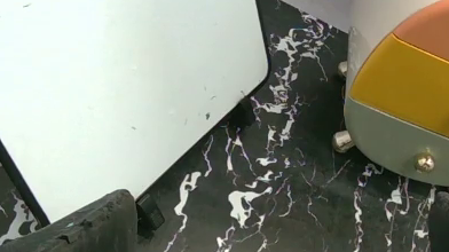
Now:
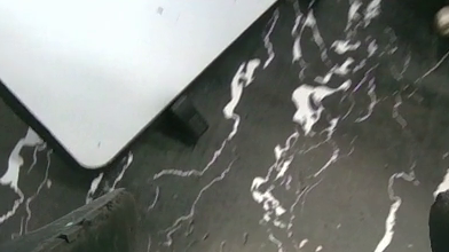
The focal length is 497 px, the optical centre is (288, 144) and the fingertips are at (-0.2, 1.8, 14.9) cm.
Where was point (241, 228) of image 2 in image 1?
out of view
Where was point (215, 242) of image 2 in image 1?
out of view
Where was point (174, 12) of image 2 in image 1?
[141, 129]
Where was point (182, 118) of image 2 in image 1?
[146, 212]
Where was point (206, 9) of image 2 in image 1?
[164, 129]
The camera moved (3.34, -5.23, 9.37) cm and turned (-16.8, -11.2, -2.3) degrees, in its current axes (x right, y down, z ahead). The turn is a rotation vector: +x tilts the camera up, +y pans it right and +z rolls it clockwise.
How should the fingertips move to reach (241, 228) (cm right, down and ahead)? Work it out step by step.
Same point in image 1: out of view, so can't triangulate
Depth by eye ≈ 33.8 cm
Right of the camera = (x − centre x) × depth ÷ focal length = (241 − 288) × 33.8 ÷ 497 = -3.2 cm
Down from the camera = (y − centre y) × depth ÷ focal length = (228 − 144) × 33.8 ÷ 497 = 5.7 cm
Offset = (right, down, depth) − fingertips = (-3.2, 5.7, 33.8) − (-0.2, 1.8, 14.9) = (-3.0, 3.9, 18.9) cm
Between the fingers? no
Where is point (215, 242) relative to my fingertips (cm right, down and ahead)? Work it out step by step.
Same point in image 1: out of view, so can't triangulate
Depth by eye ≈ 33.1 cm
Right of the camera = (x − centre x) × depth ÷ focal length = (215 − 288) × 33.1 ÷ 497 = -4.9 cm
Down from the camera = (y − centre y) × depth ÷ focal length = (242 − 144) × 33.1 ÷ 497 = 6.5 cm
Offset = (right, down, depth) − fingertips = (-4.9, 6.5, 33.1) − (-0.2, 1.8, 14.9) = (-4.7, 4.7, 18.2) cm
Between the fingers? no
